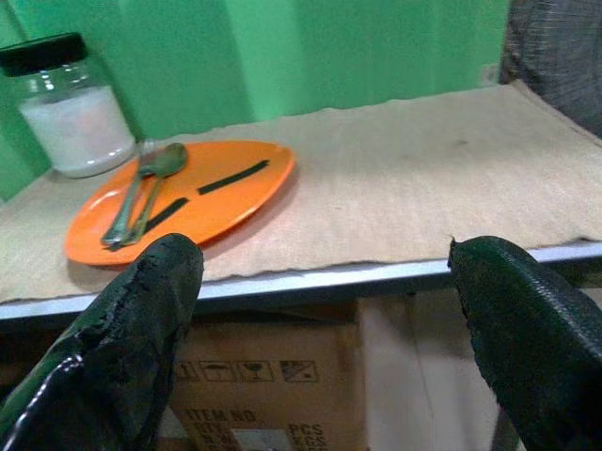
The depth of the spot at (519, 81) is 47.8 cm.
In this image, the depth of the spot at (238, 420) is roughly 61.4 cm.
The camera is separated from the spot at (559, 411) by 6.1 cm.
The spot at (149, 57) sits 50.0 cm from the camera.
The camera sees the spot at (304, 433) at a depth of 61.9 cm.
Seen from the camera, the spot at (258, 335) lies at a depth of 47.7 cm.
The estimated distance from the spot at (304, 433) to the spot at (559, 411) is 64.1 cm.
